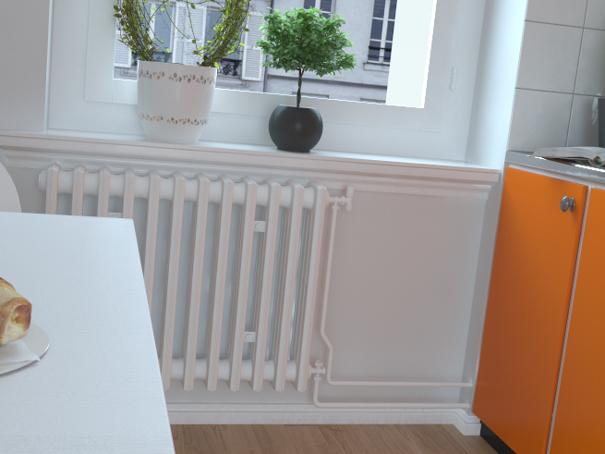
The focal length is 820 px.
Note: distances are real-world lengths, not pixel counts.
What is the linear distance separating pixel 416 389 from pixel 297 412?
380mm

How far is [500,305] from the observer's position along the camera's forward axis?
2.35 m

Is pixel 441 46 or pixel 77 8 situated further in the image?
pixel 441 46

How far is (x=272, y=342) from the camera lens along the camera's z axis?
2342 millimetres

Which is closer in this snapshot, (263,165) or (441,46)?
(263,165)

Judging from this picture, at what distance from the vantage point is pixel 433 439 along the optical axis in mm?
2427

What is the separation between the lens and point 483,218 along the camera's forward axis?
2.48 metres

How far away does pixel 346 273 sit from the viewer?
7.90ft

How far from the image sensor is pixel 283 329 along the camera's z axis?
7.39 feet

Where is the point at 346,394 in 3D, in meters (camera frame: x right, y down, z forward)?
(0.13, 0.51, 2.48)

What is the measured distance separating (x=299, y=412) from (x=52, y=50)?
1.26 m

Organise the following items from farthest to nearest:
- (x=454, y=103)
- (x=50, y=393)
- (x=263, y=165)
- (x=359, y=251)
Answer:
(x=454, y=103), (x=359, y=251), (x=263, y=165), (x=50, y=393)

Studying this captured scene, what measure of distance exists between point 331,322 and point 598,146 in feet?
2.97

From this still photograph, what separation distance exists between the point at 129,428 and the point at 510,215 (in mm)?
1960

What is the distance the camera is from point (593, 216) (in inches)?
76.0

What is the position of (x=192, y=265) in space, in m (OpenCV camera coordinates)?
(-0.30, 0.10, 2.20)

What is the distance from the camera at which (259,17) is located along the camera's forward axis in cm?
238

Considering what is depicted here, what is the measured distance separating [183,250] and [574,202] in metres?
1.04

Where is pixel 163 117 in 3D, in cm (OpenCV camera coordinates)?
(-37, -29, 216)

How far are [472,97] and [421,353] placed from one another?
32.2 inches

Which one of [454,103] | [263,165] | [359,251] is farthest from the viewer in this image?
[454,103]

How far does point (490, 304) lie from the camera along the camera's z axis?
240 centimetres

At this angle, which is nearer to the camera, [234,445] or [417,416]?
[234,445]
